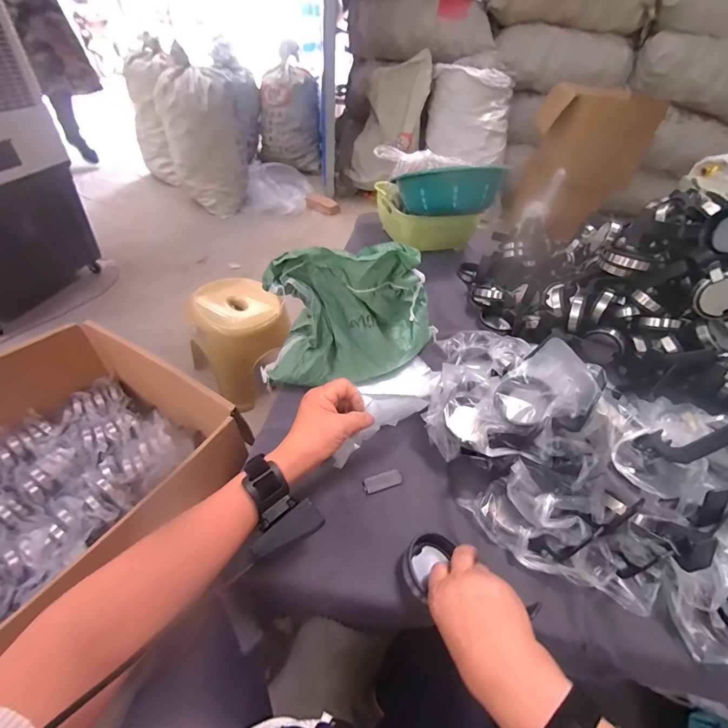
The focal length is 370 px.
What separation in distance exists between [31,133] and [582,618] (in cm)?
173.8

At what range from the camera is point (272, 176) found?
7.787ft

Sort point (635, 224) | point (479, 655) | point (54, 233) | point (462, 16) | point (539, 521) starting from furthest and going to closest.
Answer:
point (462, 16), point (54, 233), point (635, 224), point (539, 521), point (479, 655)

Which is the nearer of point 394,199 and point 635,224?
point 635,224

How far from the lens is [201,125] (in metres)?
1.773

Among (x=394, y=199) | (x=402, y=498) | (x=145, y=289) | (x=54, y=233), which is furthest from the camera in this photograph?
(x=145, y=289)

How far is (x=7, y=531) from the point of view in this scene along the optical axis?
2.156ft

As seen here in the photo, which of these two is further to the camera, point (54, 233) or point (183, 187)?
point (183, 187)

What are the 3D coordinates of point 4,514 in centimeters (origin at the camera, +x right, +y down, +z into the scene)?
(-66.5, 27.8, 68.6)

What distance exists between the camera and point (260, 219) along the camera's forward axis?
2.050 meters

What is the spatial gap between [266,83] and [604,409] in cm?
271.8

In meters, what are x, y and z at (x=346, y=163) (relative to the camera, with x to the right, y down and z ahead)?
(-0.112, -1.280, 2.372)

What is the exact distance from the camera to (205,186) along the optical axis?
1.944 metres

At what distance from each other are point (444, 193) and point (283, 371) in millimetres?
493

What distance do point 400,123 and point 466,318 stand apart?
179.2 centimetres

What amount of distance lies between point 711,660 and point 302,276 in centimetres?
64.1

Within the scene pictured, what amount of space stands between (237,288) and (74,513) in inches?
27.22

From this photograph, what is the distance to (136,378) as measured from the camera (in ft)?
2.945

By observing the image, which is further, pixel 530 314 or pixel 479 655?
pixel 530 314

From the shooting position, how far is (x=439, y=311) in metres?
0.755

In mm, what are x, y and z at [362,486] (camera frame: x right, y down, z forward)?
(-2, 156, 472)

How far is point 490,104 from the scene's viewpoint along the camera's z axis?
6.371 feet

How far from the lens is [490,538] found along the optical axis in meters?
0.430
